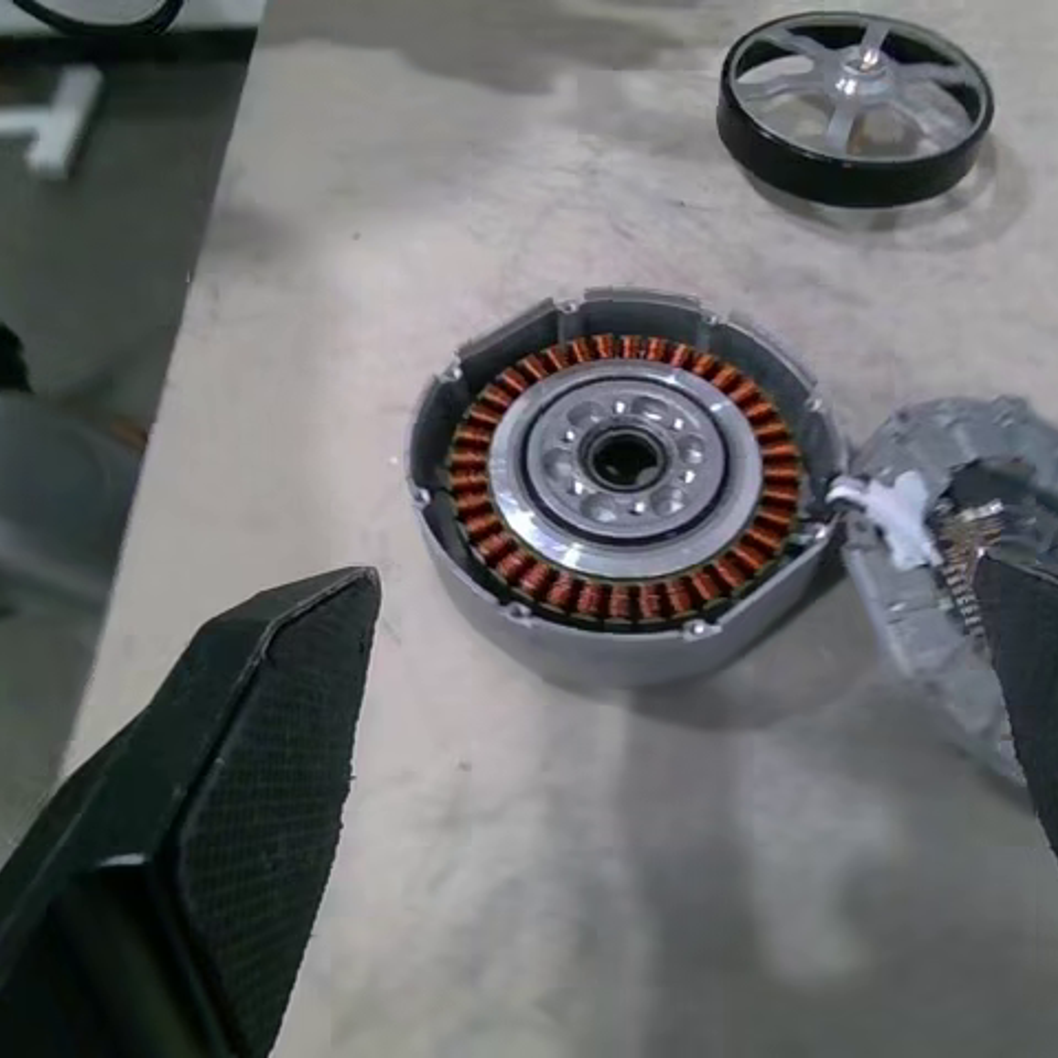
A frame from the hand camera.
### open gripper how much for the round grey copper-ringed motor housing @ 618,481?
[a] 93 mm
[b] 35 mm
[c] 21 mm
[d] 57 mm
[a]

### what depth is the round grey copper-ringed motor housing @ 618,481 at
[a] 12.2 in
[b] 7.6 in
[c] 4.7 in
[b]

